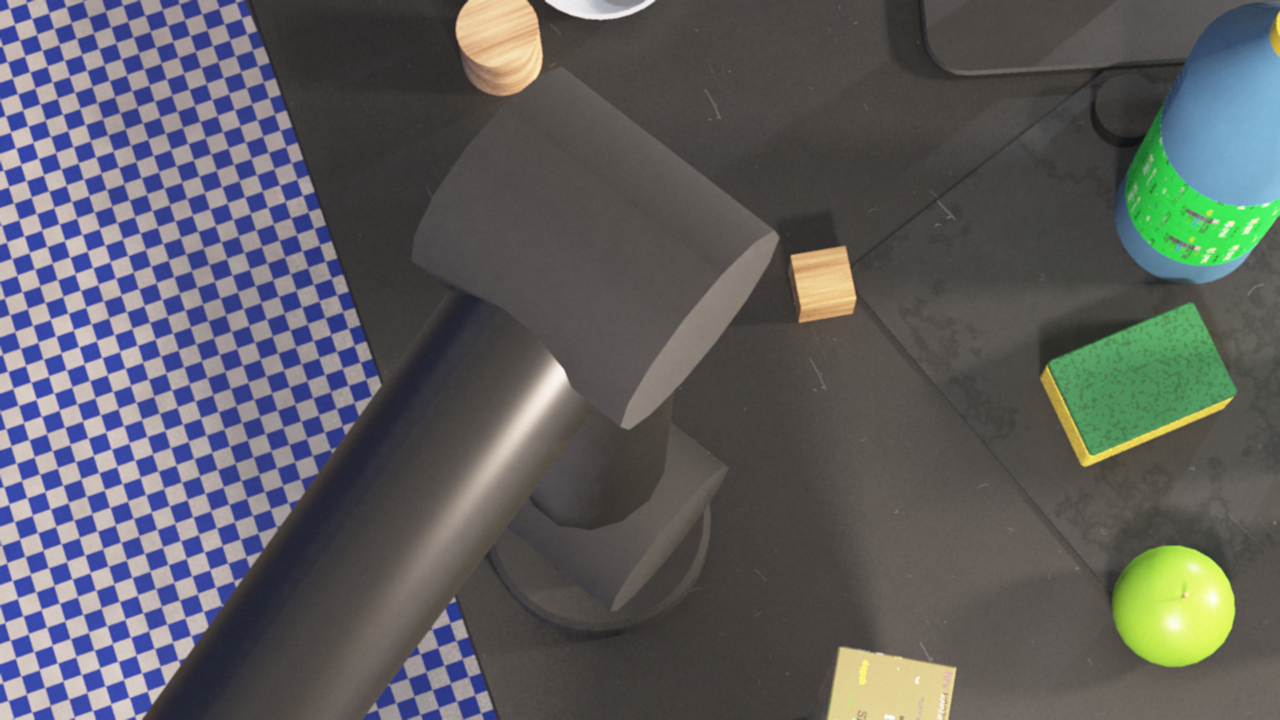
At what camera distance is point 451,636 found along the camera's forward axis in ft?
7.537

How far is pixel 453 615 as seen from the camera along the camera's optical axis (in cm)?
230.2

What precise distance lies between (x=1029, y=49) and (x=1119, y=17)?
0.195ft

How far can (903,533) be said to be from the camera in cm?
155.2

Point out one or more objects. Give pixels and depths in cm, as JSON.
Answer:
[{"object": "block", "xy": [822, 284], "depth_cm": 155.5}, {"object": "cylinder", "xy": [499, 44], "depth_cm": 157.7}]

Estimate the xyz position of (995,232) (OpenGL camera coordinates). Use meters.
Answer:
(0.215, 0.077, -1.594)

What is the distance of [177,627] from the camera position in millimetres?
2302

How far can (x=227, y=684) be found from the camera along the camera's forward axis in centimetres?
107.7

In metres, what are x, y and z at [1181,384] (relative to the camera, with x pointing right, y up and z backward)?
(0.315, -0.014, -1.532)

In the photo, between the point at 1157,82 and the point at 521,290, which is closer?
the point at 521,290

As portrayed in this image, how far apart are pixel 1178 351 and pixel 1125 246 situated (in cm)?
8.4

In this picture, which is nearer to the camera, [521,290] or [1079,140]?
[521,290]

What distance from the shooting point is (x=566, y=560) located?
1.378m

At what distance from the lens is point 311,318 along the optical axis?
2369mm

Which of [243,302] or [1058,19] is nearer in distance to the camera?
[1058,19]

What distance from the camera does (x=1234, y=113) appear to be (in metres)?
1.347

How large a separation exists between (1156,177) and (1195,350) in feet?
0.395

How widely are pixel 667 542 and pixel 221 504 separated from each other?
100.6 centimetres
